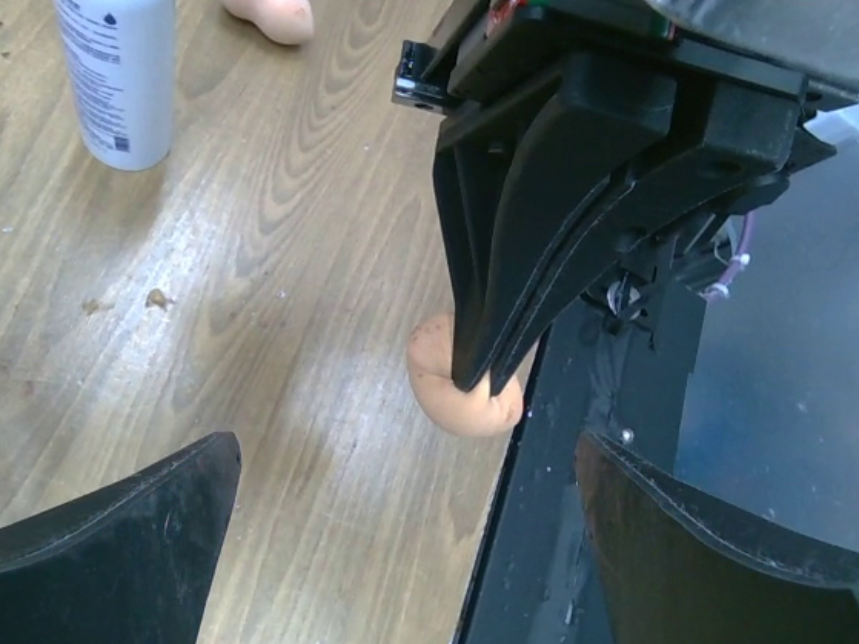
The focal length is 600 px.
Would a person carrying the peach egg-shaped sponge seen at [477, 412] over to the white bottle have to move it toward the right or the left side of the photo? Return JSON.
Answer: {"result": "left"}
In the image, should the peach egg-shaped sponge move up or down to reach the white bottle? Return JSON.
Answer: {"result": "up"}
